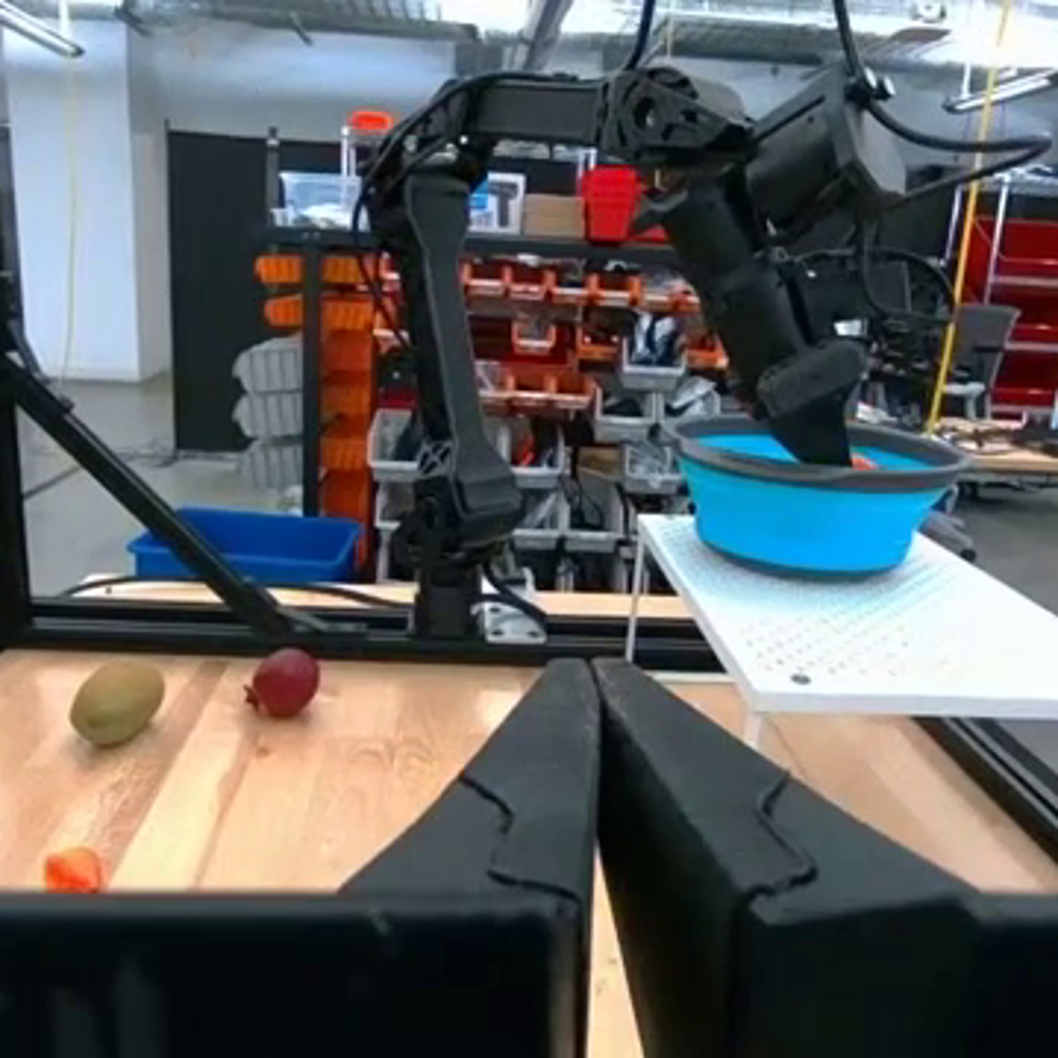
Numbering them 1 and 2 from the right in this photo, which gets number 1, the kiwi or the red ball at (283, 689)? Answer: The red ball
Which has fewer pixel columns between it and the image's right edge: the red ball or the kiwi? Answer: The red ball
